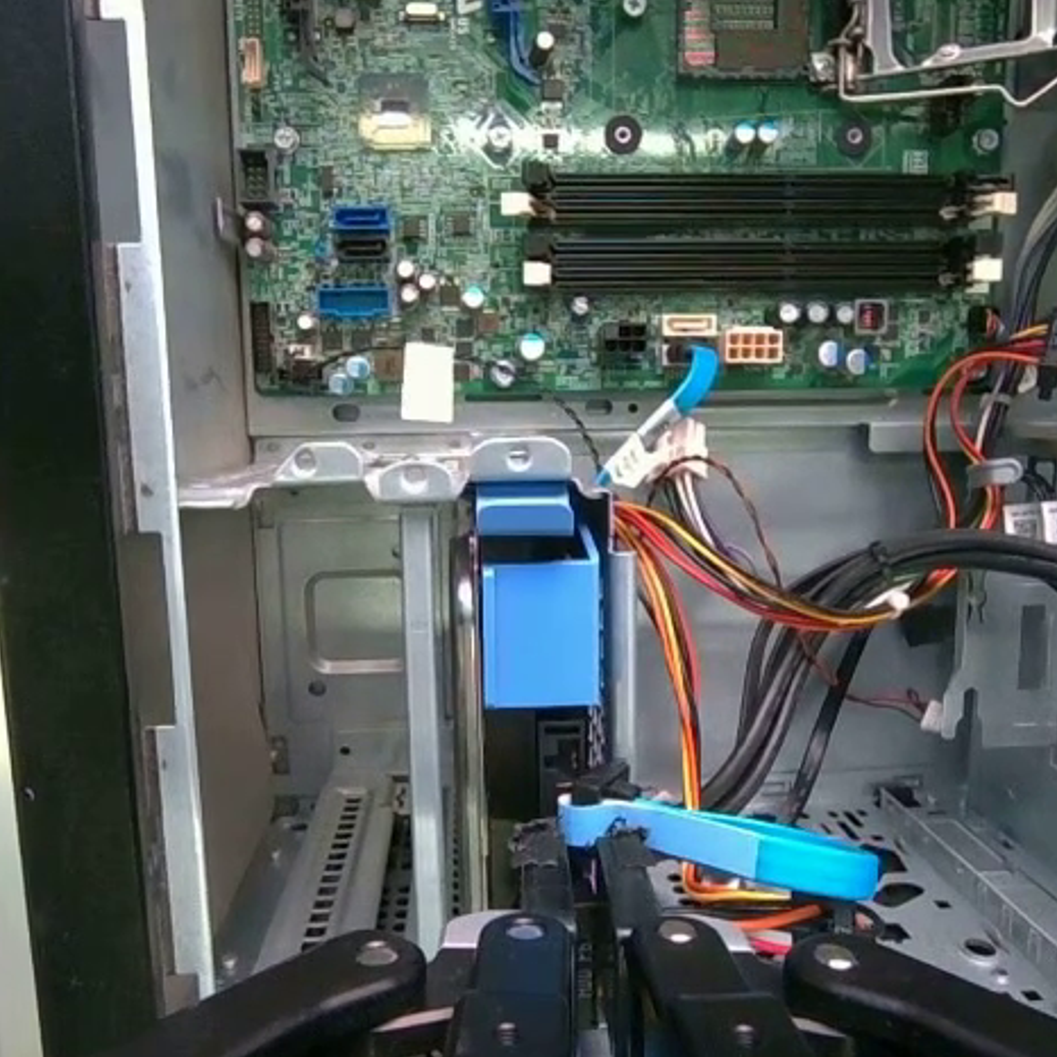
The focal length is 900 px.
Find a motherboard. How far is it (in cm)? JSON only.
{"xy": [561, 182], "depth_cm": 27.9}
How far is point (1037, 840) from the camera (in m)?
0.285
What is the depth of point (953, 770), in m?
0.332
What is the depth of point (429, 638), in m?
0.164
